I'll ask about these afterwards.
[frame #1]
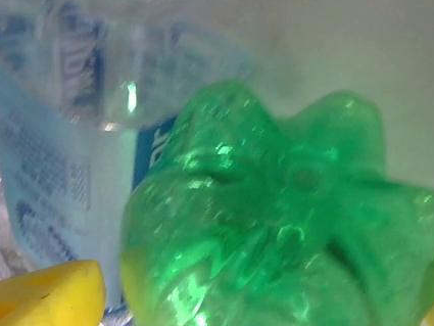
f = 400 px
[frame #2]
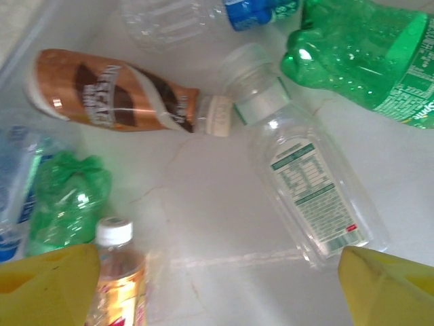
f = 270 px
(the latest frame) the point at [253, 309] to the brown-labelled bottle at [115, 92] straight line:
228 mm
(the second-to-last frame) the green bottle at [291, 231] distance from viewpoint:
64 mm
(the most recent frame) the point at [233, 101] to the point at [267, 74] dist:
31 mm
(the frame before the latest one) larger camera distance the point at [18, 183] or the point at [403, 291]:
the point at [18, 183]
